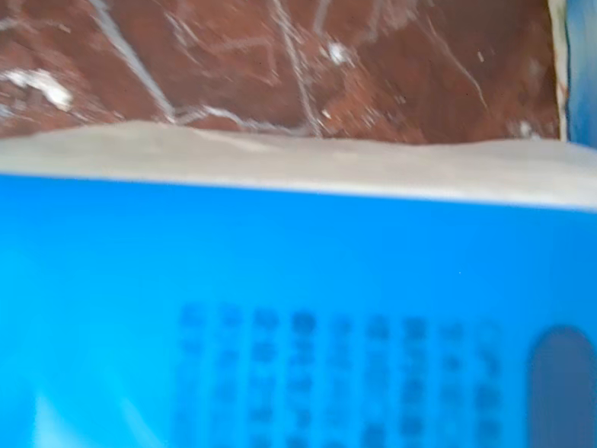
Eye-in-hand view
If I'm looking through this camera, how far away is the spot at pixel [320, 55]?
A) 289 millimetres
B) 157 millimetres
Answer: A) 289 millimetres
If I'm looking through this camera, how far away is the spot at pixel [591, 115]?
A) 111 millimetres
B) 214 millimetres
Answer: B) 214 millimetres
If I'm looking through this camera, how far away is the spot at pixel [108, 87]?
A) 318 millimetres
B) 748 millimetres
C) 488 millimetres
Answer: A) 318 millimetres
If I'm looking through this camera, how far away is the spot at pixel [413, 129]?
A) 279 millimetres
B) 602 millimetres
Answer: A) 279 millimetres
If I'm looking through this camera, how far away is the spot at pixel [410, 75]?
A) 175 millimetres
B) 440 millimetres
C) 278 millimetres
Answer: C) 278 millimetres
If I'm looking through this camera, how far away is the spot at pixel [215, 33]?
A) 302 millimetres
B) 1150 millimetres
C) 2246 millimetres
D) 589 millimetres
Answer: A) 302 millimetres
